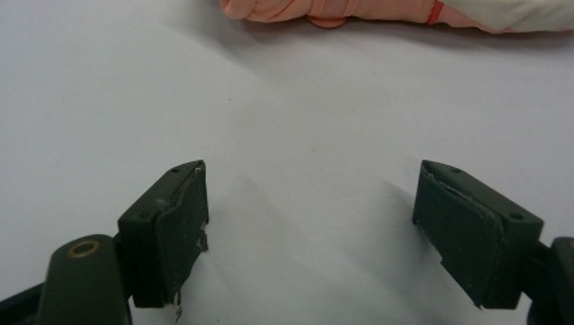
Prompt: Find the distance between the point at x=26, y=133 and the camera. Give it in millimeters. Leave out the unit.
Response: 129

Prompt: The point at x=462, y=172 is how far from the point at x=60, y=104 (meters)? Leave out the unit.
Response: 0.168

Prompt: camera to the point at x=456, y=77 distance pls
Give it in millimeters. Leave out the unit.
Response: 150

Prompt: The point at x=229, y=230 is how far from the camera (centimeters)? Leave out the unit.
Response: 11.1

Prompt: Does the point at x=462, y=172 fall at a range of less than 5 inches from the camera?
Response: yes

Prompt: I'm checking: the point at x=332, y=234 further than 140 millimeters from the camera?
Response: no

